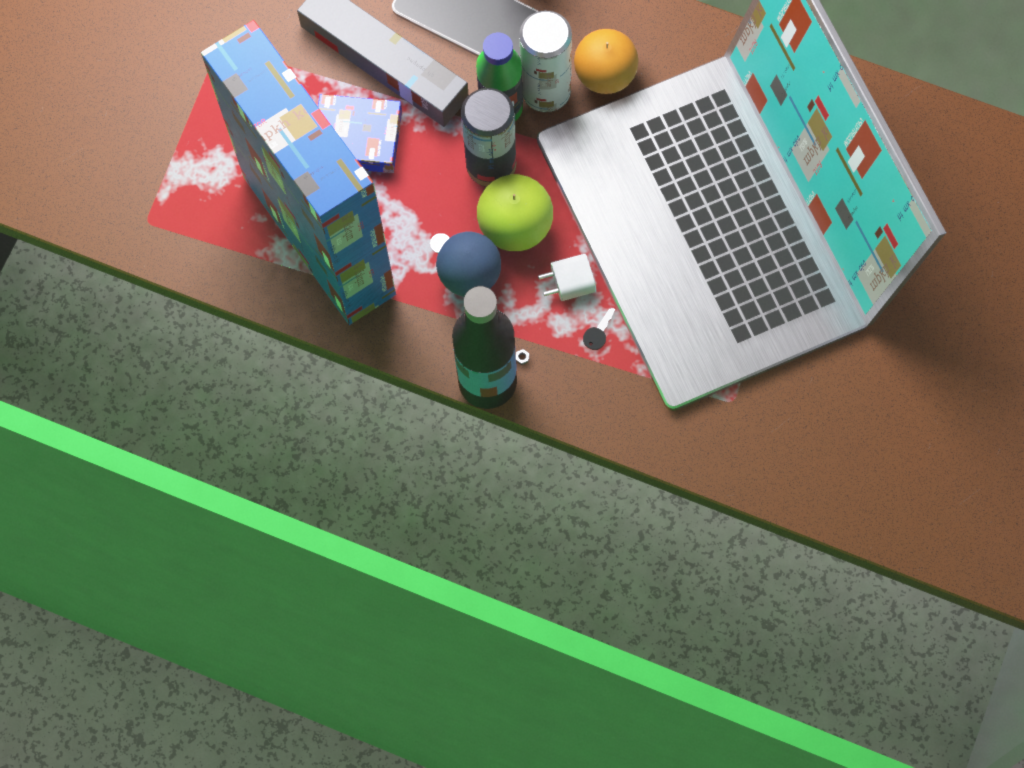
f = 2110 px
Along the camera's viewing axis, the spot at (661, 698) is 1.7m out.
Of the spot at (1008, 91) and the box at (385, 56), nearest the camera position is the box at (385, 56).
The can at (546, 60) lies at roughly 2.1m from the camera.
The spot at (986, 697) is at a depth of 2.9m.
Of the two, the spot at (384, 155) and the spot at (165, 351), the one nearest the camera is the spot at (384, 155).
Ranking the spot at (576, 214) and the spot at (132, 690) by depth, the farther comes out as the spot at (132, 690).
